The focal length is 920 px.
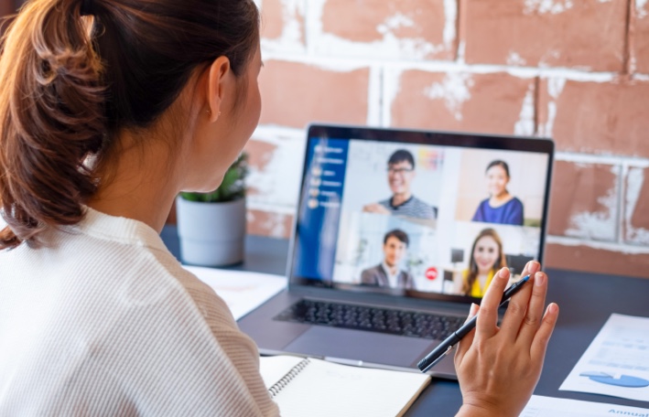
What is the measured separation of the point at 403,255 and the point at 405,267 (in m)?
0.02

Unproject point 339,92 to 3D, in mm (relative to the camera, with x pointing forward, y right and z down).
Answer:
(1631, 26, -206)

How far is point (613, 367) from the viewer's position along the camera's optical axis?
1083mm

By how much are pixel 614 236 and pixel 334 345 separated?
582 millimetres

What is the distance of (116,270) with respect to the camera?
77 cm

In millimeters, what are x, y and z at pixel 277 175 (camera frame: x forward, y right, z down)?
(1713, -87, -62)

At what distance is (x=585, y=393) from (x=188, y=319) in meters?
0.50

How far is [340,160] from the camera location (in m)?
1.40

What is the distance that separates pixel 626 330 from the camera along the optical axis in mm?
1214

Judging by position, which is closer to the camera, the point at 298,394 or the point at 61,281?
the point at 61,281

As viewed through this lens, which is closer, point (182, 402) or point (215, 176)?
point (182, 402)

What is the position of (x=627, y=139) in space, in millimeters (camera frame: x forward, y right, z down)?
(1456, 481, -110)

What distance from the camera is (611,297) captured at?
1.36 metres

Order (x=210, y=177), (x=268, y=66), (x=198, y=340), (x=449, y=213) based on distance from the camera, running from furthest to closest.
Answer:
1. (x=268, y=66)
2. (x=449, y=213)
3. (x=210, y=177)
4. (x=198, y=340)

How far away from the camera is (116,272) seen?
0.77m

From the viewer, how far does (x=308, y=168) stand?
1411 millimetres

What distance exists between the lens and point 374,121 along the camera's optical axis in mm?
1624

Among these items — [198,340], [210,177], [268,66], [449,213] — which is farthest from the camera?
[268,66]

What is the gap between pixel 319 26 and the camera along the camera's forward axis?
5.33ft

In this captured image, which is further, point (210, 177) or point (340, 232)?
point (340, 232)

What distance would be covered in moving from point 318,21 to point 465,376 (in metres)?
0.88

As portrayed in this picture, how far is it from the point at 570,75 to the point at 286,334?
64 centimetres

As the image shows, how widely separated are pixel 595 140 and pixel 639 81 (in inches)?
4.5
